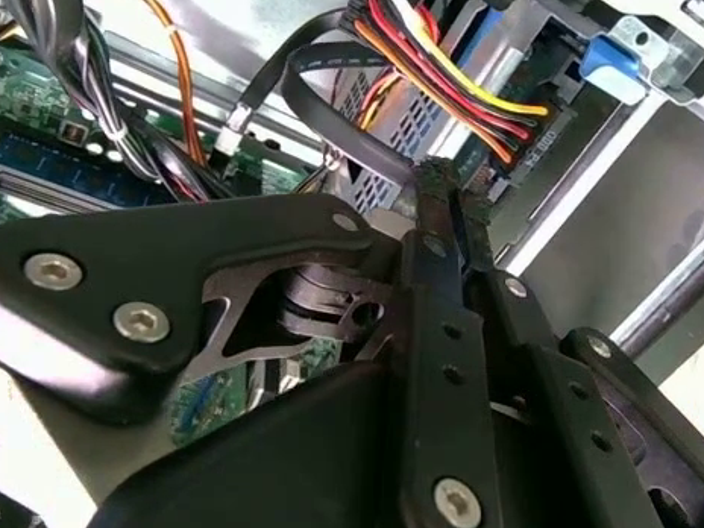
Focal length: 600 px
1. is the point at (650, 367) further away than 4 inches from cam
yes
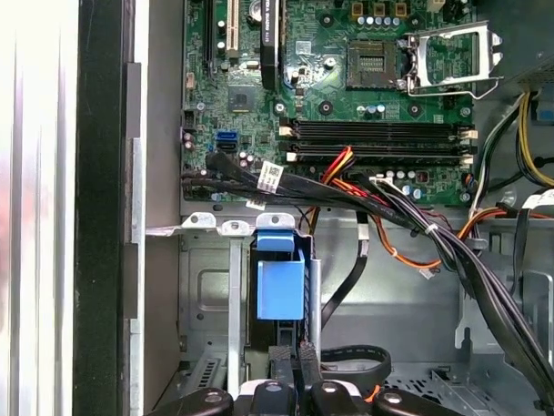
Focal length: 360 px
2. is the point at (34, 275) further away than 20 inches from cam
no
